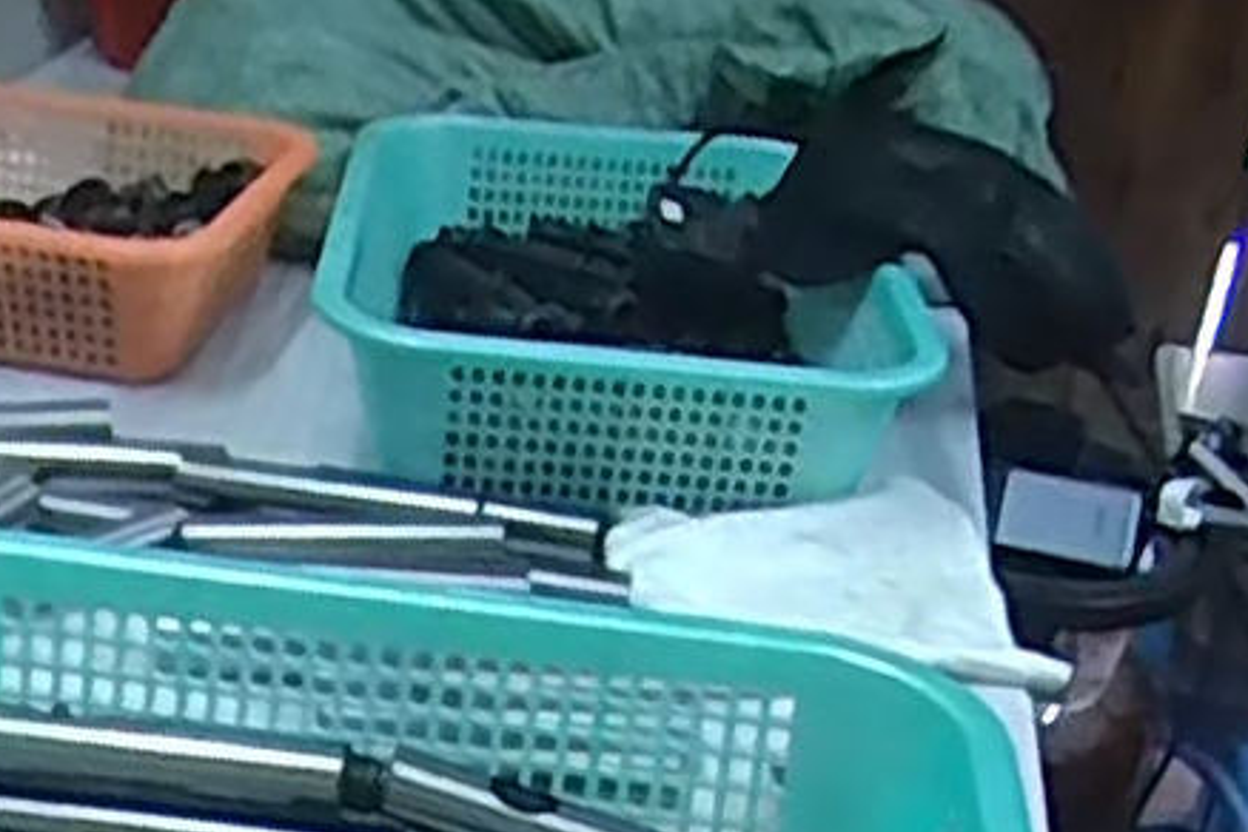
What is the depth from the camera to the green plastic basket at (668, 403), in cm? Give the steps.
Edge pixels: (309, 295), (950, 351)
True size across the view ~ 35.6 cm
Size in pixels = sqrt((950 - 309)**2 + (351 - 295)**2) = 643 px
Focal length ~ 1920 px
Depth = focal length * true size / size in pixels = 1920 * 35.6 / 643 = 106.3 cm
